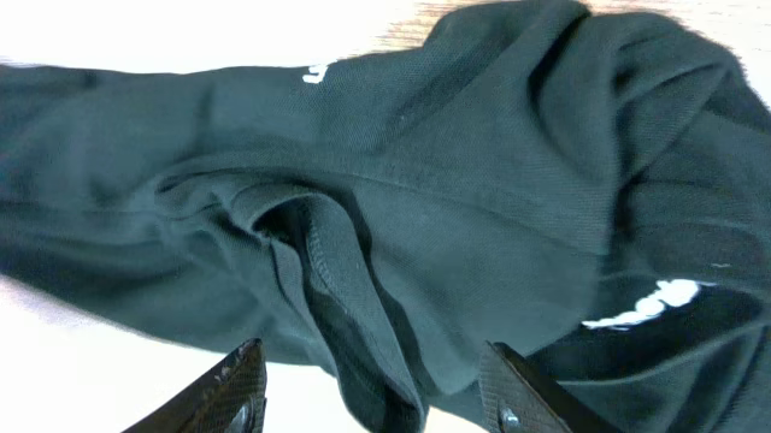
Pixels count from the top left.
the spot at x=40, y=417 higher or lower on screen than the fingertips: Lower.
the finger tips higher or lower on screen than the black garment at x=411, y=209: Lower.
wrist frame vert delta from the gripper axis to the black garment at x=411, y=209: 0.7 centimetres up.
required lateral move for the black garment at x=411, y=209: Right.
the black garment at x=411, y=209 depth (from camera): 16.1 centimetres.
